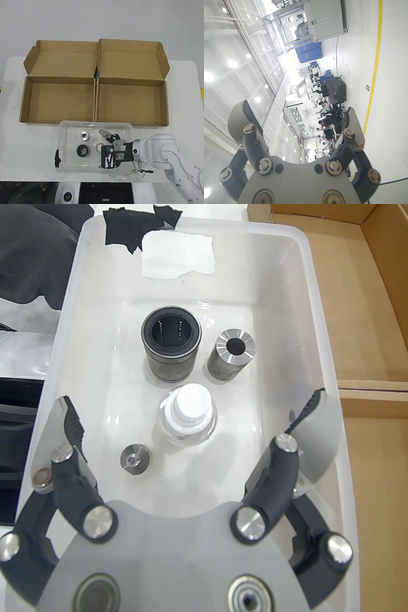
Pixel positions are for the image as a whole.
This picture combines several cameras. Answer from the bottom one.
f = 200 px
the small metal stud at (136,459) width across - 1.0 inches.
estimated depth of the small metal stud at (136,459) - 6.3 inches.
